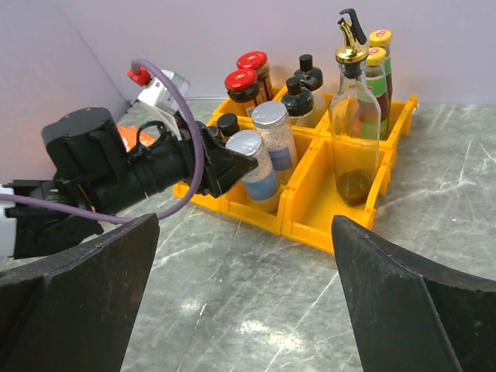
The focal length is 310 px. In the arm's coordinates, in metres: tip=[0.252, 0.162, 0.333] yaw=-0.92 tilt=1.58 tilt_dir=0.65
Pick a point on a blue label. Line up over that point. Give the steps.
Blue label: pixel (281, 158)
Going straight down, the gripper lands at: (324, 358)
Offset right in the picture ≈ -0.023 m
Offset up in the picture ≈ 0.290 m
Picture right, in the arm's axes = (cos(yaw), sin(yaw)) = (cos(-0.92), sin(-0.92)) = (0.606, -0.796)
Picture up, in the arm's axes = (-sin(yaw), cos(yaw)) = (0.796, 0.606)
Move = offset right × picture right + offset up × picture up = -0.023 × (0.606, -0.796) + 0.290 × (0.796, 0.606) = (0.217, 0.194) m
New position = tip + move = (0.252, 0.162) + (0.217, 0.194) = (0.469, 0.356) m
Distance to move = √(0.217² + 0.194²) = 0.291 m
Lined up before moving (within 0.02 m)? 0.291 ≥ 0.02, so no
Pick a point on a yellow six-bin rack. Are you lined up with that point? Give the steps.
Yellow six-bin rack: pixel (311, 201)
Going straight down, the gripper lands at: (324, 358)
Offset right in the picture ≈ 0.011 m (as if seen from straight overhead; perspective puts the point's pixel left of the landing spot)
Offset up in the picture ≈ 0.238 m
Picture right, in the arm's axes = (cos(yaw), sin(yaw)) = (cos(-0.92), sin(-0.92)) = (0.606, -0.796)
Picture up, in the arm's axes = (-sin(yaw), cos(yaw)) = (0.796, 0.606)
Move = offset right × picture right + offset up × picture up = 0.011 × (0.606, -0.796) + 0.238 × (0.796, 0.606) = (0.196, 0.135) m
New position = tip + move = (0.252, 0.162) + (0.196, 0.135) = (0.448, 0.297) m
Distance to move = √(0.196² + 0.135²) = 0.238 m
Lined up (within 0.02 m)? 0.238 ≥ 0.02, so no
